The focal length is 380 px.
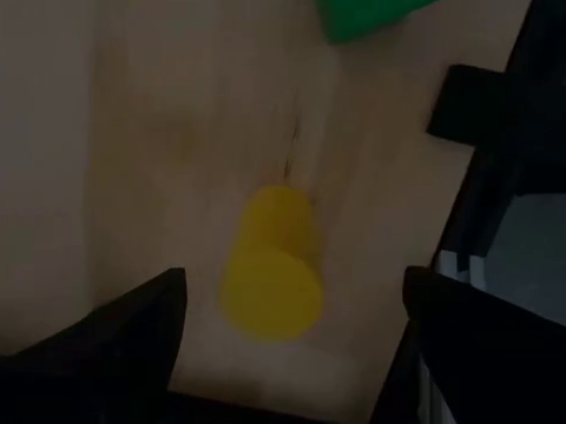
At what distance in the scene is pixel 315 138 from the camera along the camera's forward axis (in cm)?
14.8

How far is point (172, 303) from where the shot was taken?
90 mm

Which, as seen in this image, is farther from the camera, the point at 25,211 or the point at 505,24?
the point at 25,211

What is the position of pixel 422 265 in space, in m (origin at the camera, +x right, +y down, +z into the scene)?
(0.060, 0.023, 0.166)

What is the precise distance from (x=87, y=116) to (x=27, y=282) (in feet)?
0.292

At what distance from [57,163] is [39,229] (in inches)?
1.33

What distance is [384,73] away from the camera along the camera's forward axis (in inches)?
5.48

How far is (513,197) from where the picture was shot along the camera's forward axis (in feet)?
0.500

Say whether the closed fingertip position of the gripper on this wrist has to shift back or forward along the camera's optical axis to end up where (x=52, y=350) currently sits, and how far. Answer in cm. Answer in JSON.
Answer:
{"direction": "back", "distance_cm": 5.3}

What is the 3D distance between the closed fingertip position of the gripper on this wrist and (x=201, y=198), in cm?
6.7

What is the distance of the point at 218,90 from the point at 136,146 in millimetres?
41

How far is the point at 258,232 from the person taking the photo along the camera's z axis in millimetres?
109

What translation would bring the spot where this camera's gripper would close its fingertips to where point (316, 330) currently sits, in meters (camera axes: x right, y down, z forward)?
(0.011, 0.036, 0.070)

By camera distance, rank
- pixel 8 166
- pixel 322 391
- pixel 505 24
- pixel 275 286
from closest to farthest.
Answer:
pixel 275 286, pixel 505 24, pixel 8 166, pixel 322 391

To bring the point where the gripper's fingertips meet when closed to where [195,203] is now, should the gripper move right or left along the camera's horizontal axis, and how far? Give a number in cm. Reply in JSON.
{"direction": "left", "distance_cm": 4.1}

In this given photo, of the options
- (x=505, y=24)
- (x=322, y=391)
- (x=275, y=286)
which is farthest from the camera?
(x=322, y=391)

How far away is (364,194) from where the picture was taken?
0.156 m

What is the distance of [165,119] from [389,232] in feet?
0.333

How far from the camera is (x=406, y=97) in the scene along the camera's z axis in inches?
5.60

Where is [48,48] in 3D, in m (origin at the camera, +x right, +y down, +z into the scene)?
(-0.088, -0.061, 0.138)

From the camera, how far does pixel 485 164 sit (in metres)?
0.148

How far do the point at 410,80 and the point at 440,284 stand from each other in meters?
0.082

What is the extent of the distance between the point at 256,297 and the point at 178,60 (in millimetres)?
93

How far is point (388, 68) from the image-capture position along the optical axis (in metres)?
0.139

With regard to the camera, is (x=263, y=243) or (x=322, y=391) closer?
(x=263, y=243)

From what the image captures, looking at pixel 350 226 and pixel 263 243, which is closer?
pixel 263 243

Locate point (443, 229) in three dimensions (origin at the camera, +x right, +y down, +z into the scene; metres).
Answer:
(0.066, 0.007, 0.161)
